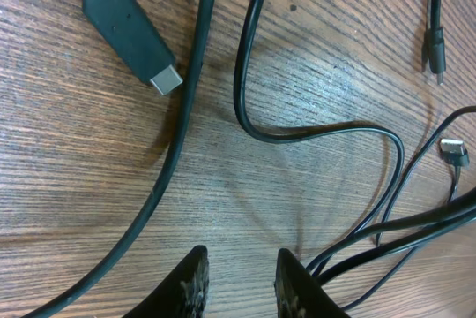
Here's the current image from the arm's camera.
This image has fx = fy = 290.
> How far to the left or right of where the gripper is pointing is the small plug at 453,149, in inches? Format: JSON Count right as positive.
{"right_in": 5.5}
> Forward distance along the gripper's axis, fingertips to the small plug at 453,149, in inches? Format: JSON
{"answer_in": 4.1}
